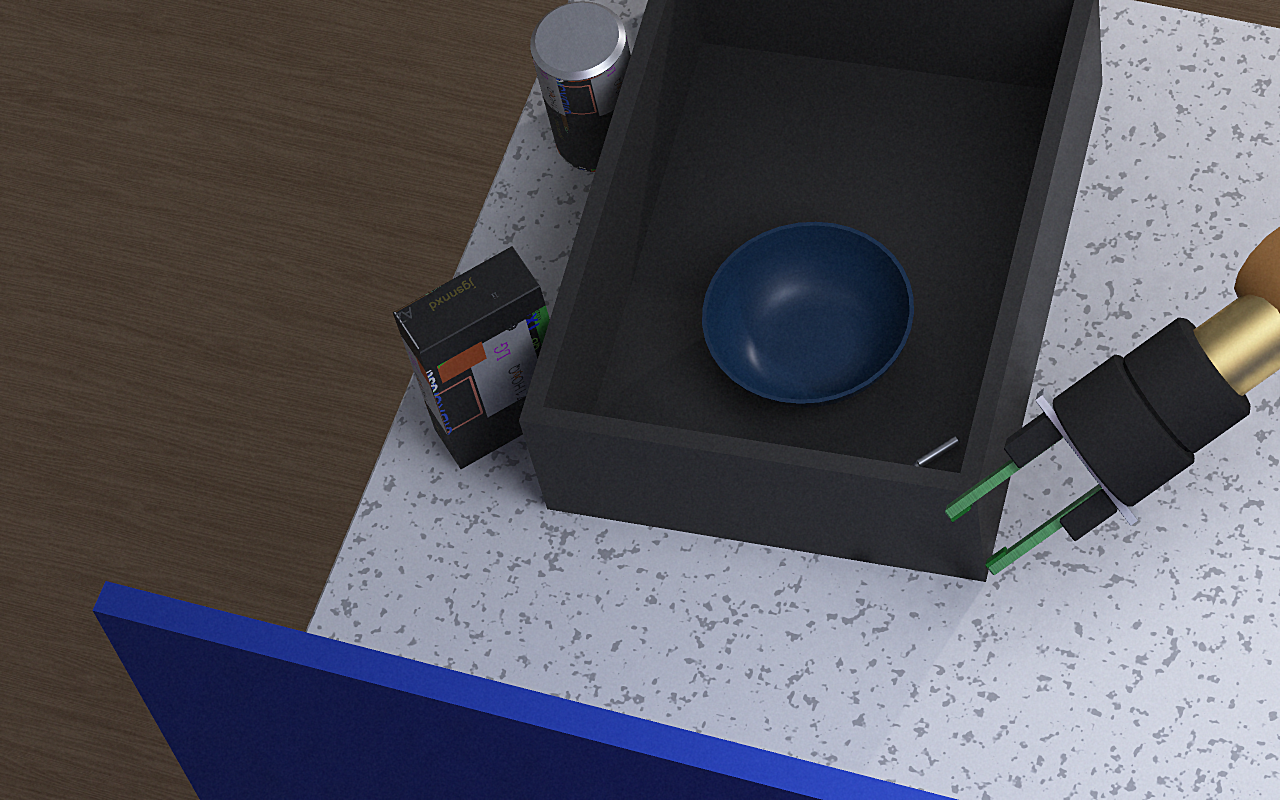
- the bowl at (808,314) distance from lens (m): 2.54
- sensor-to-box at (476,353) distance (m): 2.43
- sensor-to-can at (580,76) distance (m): 2.53
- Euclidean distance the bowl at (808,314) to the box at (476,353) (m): 0.25
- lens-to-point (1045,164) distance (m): 2.45
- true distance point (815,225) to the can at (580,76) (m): 0.19
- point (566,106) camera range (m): 2.56
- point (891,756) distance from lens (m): 2.38
